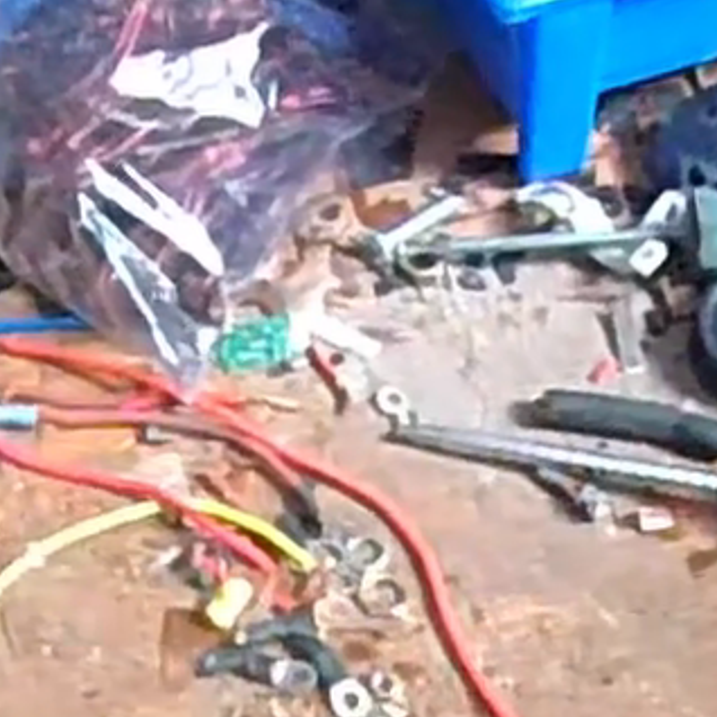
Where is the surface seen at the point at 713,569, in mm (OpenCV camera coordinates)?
(101, 60, 441)

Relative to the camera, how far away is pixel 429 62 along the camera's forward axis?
1.786 ft

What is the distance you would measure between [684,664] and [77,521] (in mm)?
177

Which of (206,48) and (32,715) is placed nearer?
(32,715)

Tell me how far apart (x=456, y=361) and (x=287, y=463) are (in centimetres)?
6.9

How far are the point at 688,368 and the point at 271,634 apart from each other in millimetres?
162

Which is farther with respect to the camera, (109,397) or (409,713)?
(109,397)

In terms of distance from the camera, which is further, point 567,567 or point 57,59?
point 57,59

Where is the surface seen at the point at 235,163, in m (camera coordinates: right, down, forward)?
(-0.040, -0.064, 0.500)

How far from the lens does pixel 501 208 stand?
0.53 m

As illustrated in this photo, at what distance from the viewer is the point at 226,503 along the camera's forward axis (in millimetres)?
446

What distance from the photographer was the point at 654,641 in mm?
426

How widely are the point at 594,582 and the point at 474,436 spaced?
0.06 m

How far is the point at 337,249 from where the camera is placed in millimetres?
513

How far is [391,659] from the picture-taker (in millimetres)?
417

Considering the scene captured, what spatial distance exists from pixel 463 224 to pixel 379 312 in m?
0.05

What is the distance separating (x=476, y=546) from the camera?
0.44 m

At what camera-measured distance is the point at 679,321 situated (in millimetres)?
497

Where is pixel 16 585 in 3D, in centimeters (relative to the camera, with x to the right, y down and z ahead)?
(-9.8, 6.5, 43.1)

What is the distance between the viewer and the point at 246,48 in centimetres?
48.6

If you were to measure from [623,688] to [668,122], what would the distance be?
21.6cm
